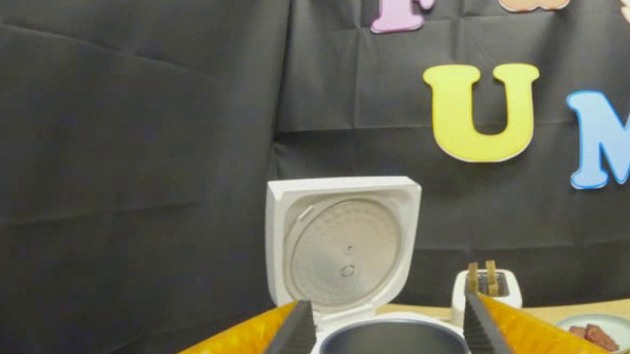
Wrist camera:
Checking pixel [389, 248] against pixel [322, 133], the one with less depth is pixel [389, 248].
In this image, the depth of pixel [544, 141] is roughly 0.791 m.
The distance from pixel [311, 166] to pixel [322, 133] is 0.132 m.
In this image, the depth of pixel [410, 198] is roughly 0.537 m.
